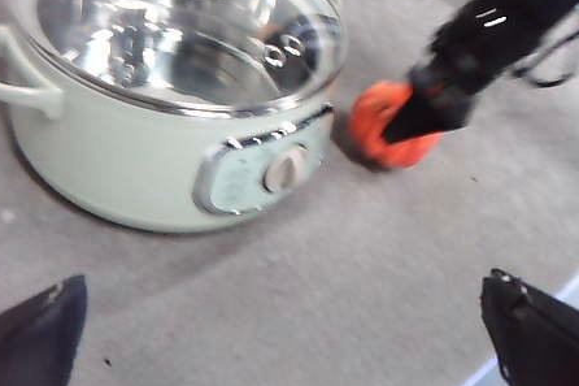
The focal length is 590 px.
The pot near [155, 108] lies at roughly 13.6 inches from the camera.
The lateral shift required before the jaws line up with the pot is 3.0 inches to the left.
